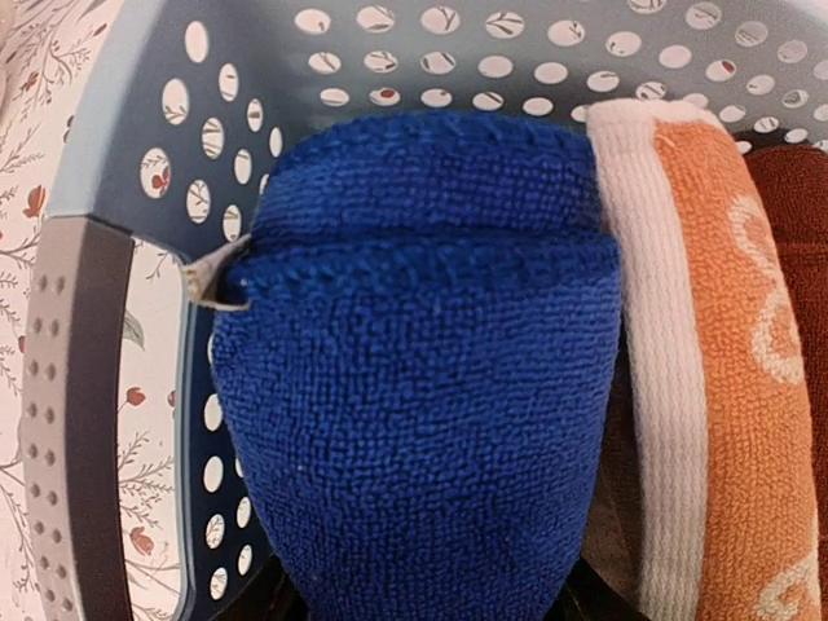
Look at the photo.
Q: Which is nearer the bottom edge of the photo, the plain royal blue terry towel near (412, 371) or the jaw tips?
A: the jaw tips
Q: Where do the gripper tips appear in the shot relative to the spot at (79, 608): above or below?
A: above
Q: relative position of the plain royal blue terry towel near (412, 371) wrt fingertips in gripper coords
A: left 0.2 cm / up 5.8 cm / back 1.9 cm
